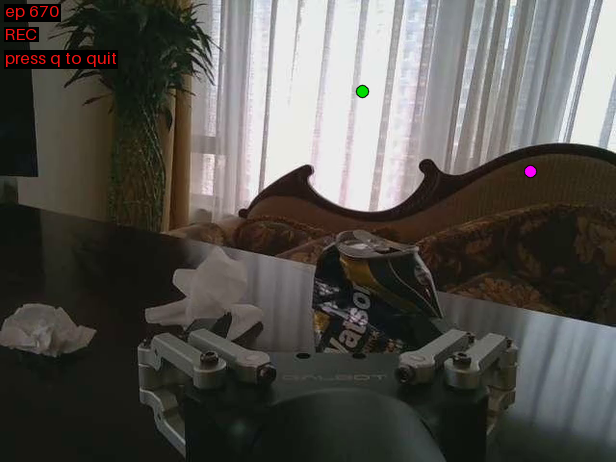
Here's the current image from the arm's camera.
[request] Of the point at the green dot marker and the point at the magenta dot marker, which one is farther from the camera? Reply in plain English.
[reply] The point at the green dot marker is further away.
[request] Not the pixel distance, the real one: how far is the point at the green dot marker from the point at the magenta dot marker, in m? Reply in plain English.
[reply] Approximately 1.12m.
